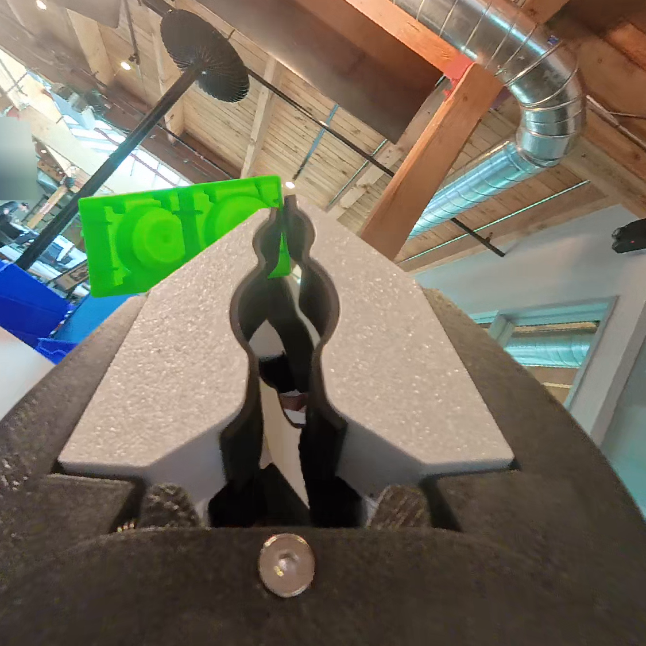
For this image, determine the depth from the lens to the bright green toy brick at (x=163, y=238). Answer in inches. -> 5.4
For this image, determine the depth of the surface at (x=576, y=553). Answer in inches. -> 2.5
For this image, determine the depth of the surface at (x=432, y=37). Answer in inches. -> 85.2
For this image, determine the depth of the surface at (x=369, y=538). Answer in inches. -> 2.3
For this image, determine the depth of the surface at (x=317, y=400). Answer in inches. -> 3.0
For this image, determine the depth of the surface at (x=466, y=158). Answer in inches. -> 138.5
